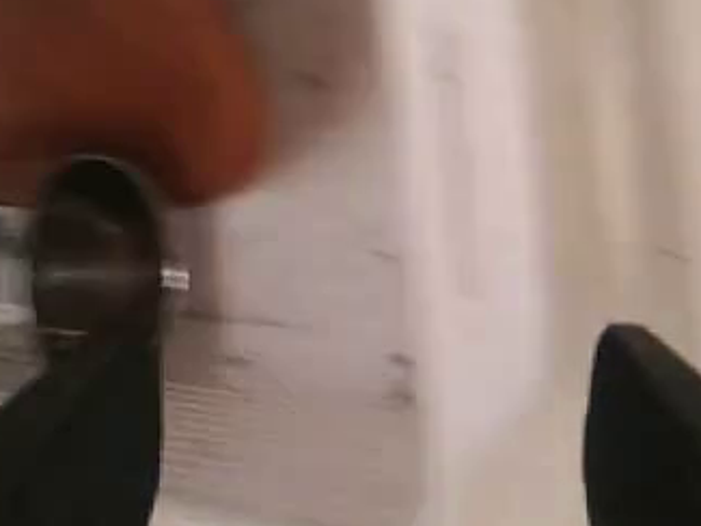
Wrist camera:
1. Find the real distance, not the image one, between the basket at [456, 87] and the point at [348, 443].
10.4 cm.
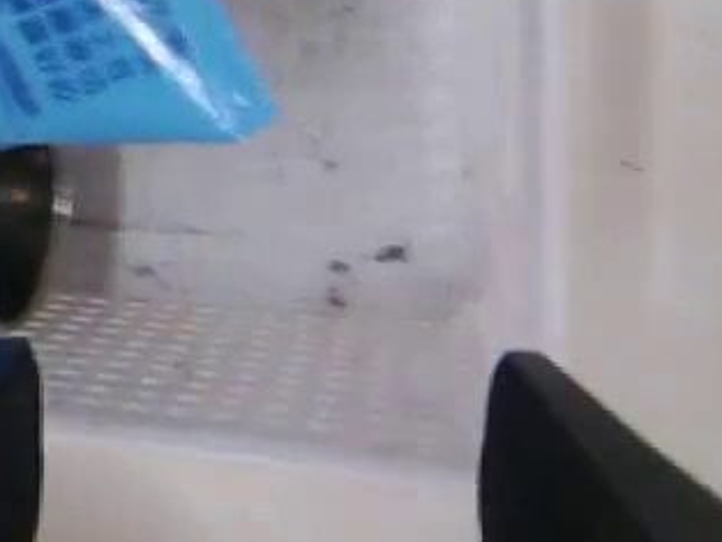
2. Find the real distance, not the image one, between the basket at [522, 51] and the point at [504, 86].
1.0 cm.
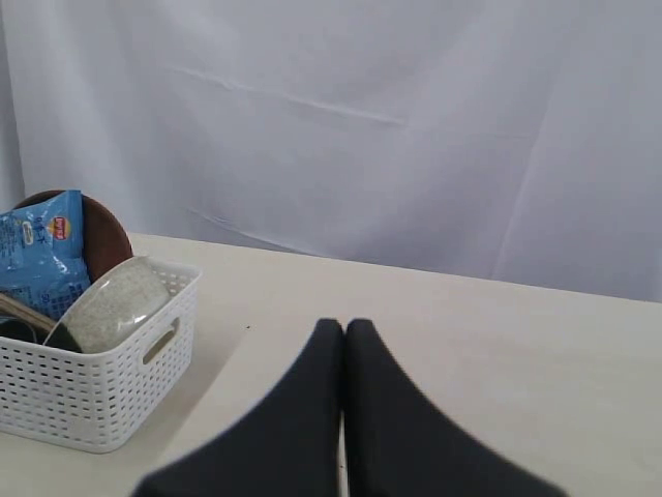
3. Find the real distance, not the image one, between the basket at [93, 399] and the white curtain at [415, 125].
61.3 cm.
